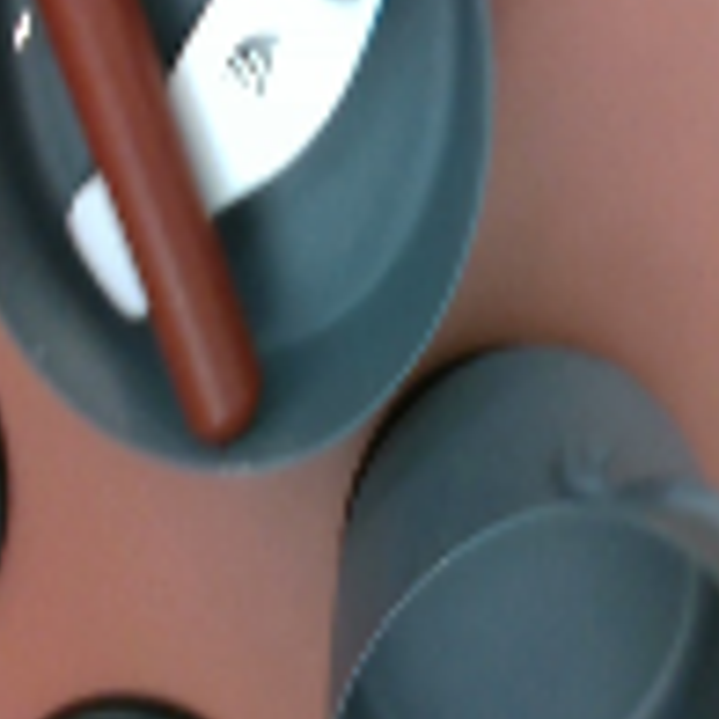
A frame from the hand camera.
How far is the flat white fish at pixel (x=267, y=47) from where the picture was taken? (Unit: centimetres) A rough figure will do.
25 cm
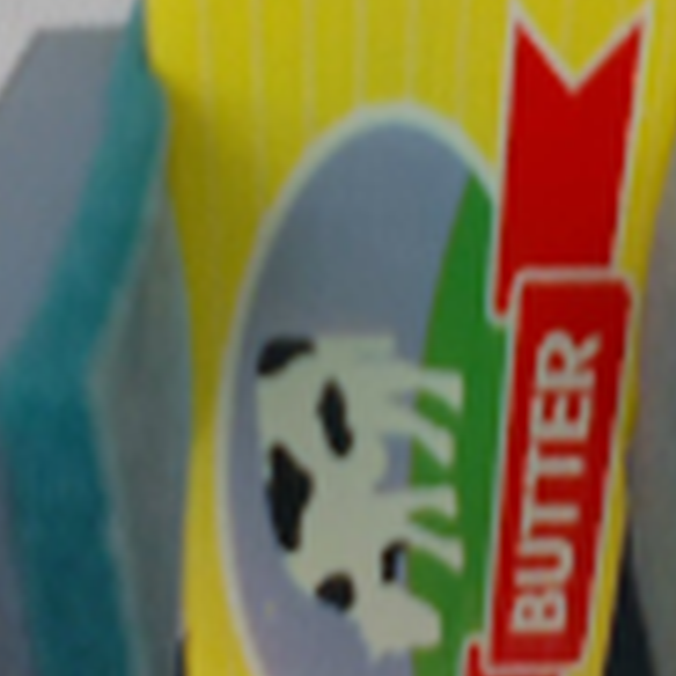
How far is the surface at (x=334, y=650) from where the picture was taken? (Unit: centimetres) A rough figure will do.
9 cm
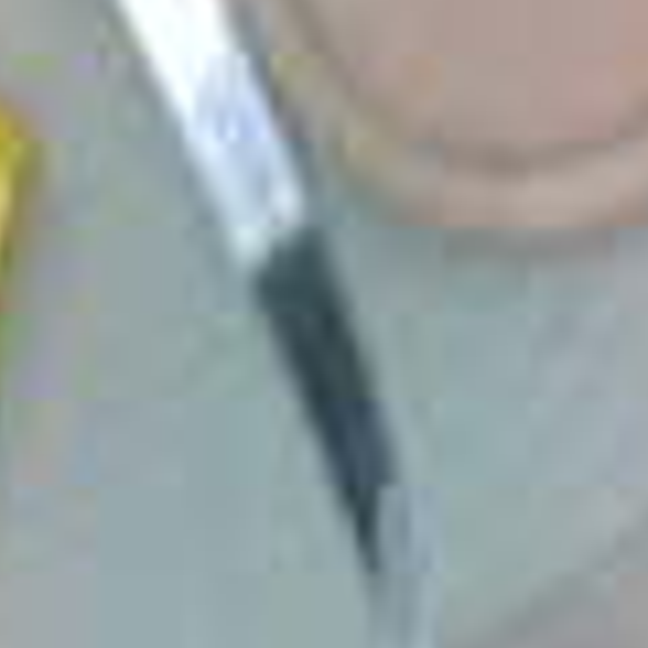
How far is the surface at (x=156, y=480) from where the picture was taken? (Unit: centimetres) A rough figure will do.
27 cm
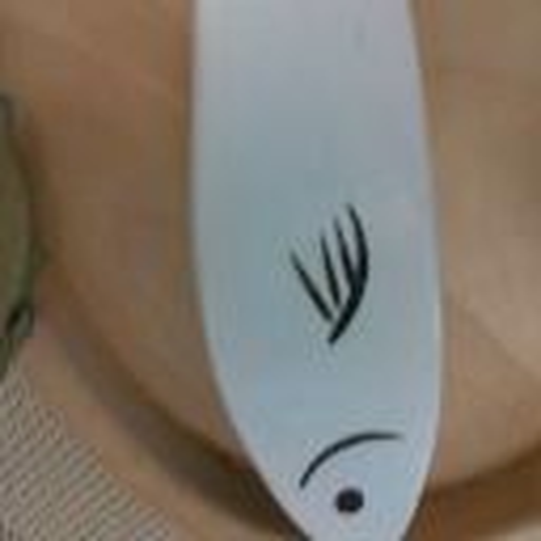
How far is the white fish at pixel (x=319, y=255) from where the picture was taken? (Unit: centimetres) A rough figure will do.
7 cm
